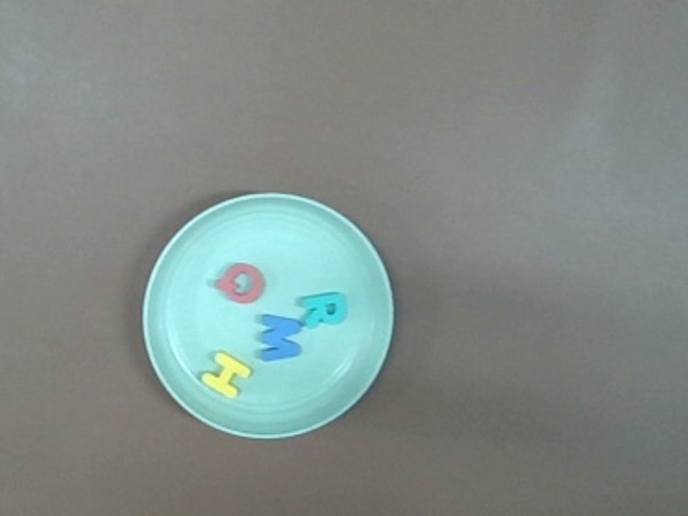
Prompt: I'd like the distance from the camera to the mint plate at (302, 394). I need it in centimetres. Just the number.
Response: 60.0

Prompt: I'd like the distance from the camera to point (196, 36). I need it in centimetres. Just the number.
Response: 56.0

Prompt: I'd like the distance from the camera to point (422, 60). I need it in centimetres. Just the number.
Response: 59.8

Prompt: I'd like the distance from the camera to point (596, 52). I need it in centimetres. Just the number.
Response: 62.6

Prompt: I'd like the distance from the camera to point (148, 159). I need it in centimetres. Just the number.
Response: 56.3

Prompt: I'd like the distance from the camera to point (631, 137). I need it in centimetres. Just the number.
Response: 64.1

